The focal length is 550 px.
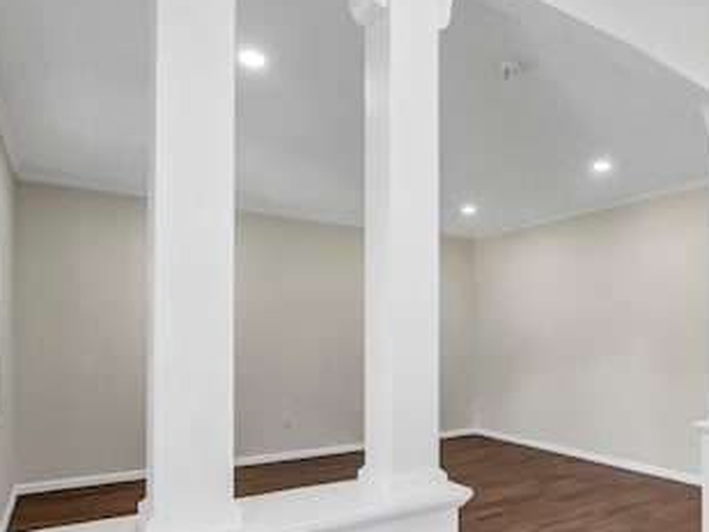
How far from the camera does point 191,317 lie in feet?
4.95

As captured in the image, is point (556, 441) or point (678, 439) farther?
point (556, 441)

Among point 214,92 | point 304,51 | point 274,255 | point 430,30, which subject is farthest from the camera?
point 274,255

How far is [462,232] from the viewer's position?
7.39 metres

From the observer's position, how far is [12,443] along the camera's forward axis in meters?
5.09

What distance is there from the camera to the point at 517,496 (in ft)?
14.0

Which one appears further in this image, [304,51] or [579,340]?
[579,340]

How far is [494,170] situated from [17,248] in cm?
410

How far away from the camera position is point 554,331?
241 inches

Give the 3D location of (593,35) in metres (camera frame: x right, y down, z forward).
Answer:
(1.05, -0.99, 2.36)

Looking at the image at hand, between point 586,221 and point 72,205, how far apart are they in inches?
197

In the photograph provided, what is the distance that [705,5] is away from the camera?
2.45 m

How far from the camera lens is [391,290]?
1744mm

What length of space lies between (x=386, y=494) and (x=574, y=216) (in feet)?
16.8

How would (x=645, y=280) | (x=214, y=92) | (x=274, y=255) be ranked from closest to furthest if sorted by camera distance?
(x=214, y=92) → (x=645, y=280) → (x=274, y=255)

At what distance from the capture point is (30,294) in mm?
5414

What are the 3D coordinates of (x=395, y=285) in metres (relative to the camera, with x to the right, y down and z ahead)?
(0.15, 0.07, 1.75)

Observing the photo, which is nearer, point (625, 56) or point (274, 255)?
point (625, 56)

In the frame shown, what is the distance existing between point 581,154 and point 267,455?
4.42m

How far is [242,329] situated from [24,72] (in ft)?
10.4

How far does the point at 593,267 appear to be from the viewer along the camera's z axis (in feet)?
18.6

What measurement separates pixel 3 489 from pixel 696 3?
5.31m

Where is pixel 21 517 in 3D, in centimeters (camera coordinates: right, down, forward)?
(-242, 192, 457)
